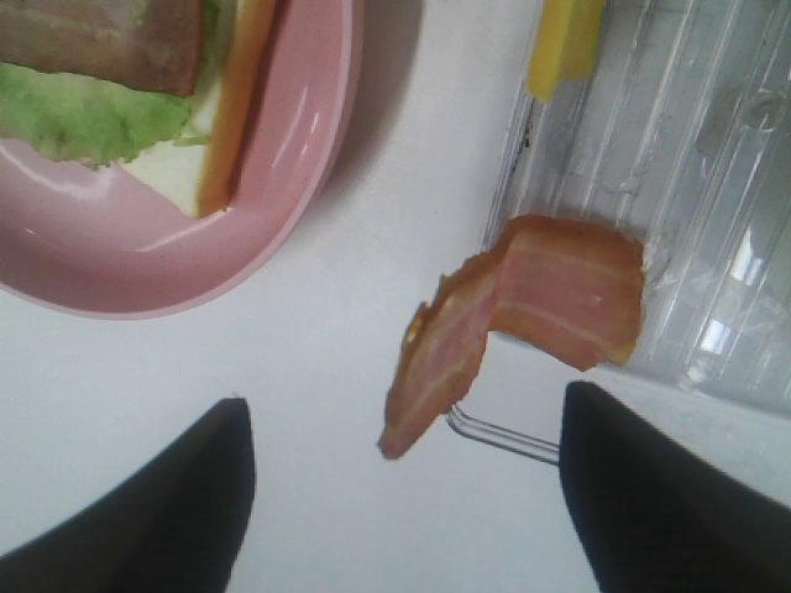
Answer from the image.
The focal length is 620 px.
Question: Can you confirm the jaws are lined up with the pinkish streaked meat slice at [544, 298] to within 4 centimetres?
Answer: no

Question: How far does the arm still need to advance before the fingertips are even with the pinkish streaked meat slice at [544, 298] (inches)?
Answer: about 3.3 inches

